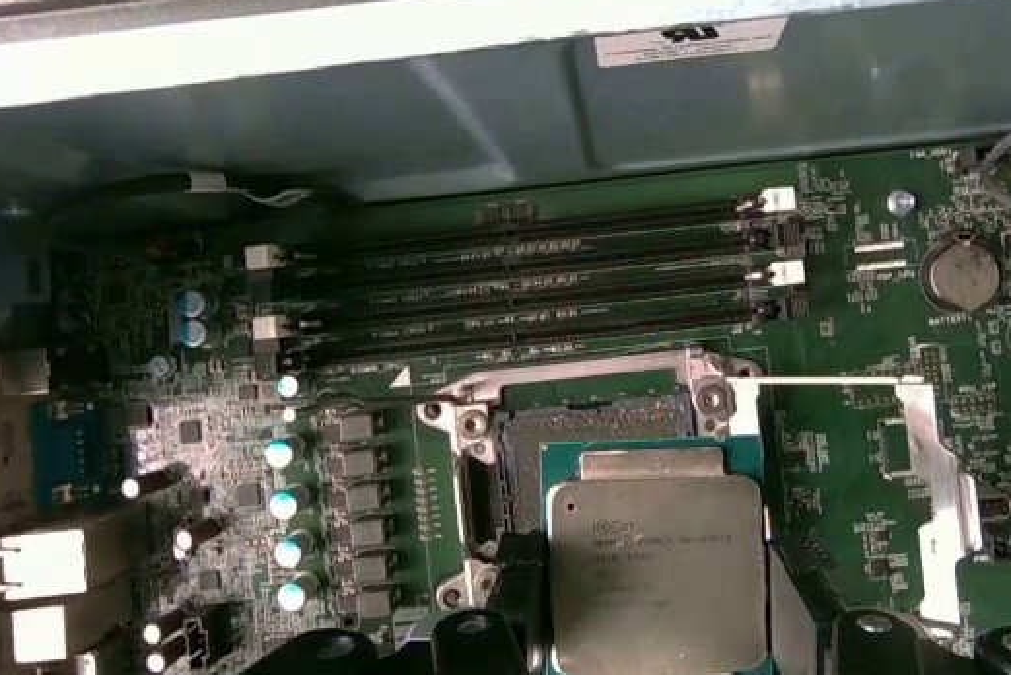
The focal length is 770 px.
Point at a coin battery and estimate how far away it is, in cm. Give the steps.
Position in the image: (959, 275)
Edge pixels: (922, 275), (1000, 275)
Apparent span = 1000 − 922 = 78 px
True span ≈ 2.2 cm
Depth = focal length × true span / apparent span = 770 × 2.2 / 78 = 21.7 cm
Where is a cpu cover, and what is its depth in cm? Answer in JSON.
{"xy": [940, 460], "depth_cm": 17.7}
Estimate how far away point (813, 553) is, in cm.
14.2
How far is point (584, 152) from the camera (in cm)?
19.7
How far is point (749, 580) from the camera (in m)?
0.151
